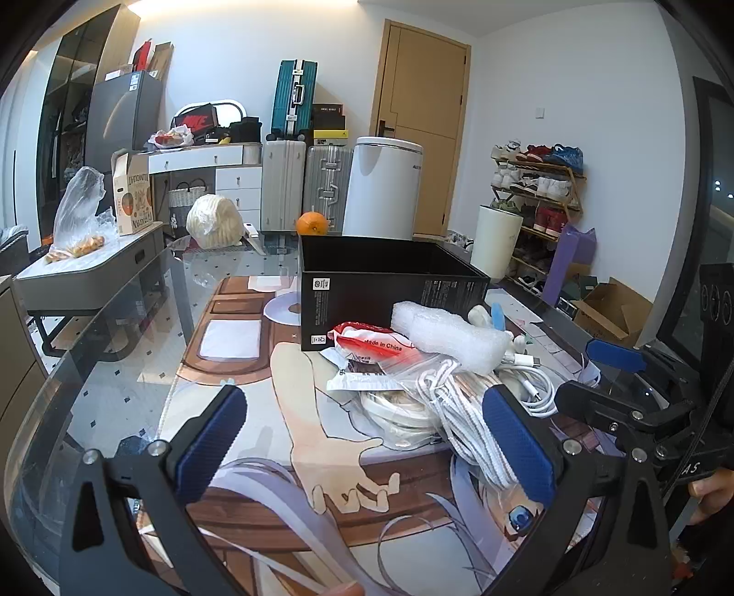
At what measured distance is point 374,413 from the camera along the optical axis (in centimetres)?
16.9

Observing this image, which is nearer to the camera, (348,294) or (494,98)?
(348,294)

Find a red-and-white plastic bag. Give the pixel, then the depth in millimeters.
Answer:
(372,344), 185 millimeters

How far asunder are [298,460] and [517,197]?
2047 millimetres

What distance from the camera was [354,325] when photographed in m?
0.217

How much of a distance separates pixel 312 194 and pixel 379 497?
1988mm

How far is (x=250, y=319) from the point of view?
0.271m

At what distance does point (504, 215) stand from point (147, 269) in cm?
59.7

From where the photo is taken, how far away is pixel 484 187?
2.175 m

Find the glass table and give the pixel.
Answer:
(138, 367)

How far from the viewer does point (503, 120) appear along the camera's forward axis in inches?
69.47

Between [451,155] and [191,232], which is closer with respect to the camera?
[191,232]

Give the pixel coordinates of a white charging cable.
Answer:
[532, 381]

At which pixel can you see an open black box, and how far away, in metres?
[390,284], 0.225 metres

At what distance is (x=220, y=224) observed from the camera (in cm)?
44.6

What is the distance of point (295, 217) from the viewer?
1.922 metres

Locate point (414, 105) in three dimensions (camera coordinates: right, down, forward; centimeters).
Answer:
(45.0, -182.8, 209.4)

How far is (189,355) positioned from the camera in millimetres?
206

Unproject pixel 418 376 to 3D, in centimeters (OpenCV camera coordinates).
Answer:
(3.3, 4.6, 17.3)

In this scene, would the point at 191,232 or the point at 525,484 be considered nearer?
the point at 525,484

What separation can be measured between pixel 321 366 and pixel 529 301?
14.62 inches
